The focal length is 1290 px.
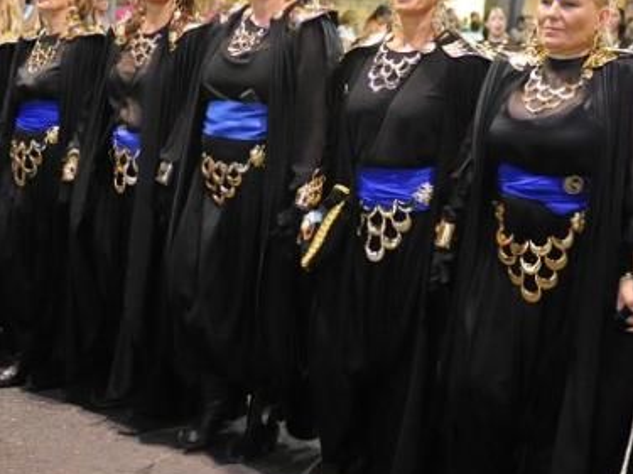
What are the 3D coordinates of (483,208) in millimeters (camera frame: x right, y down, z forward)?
(576, -103, 4698)

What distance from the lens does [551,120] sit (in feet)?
14.8

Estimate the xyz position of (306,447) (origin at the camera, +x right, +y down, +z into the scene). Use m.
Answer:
(-0.05, 0.93, 5.80)

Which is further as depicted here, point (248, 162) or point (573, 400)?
point (248, 162)

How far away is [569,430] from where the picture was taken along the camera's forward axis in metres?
4.49

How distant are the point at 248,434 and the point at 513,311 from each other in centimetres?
149

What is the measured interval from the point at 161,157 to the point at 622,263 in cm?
210

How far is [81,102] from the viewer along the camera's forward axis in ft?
20.3

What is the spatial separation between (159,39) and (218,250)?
1061mm

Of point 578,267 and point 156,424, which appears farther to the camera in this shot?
point 156,424

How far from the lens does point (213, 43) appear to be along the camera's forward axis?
5560mm

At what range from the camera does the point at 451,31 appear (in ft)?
17.0

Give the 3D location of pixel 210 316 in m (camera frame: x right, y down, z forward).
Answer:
(-0.45, 0.33, 5.47)

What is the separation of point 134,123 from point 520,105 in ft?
6.52

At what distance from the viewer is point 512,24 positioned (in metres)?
20.1

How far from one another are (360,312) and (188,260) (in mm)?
849

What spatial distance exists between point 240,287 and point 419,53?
1.22m

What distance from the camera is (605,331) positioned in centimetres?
448

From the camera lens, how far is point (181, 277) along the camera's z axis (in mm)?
5518

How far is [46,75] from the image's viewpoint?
617 cm

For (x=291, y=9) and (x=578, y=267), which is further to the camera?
(x=291, y=9)
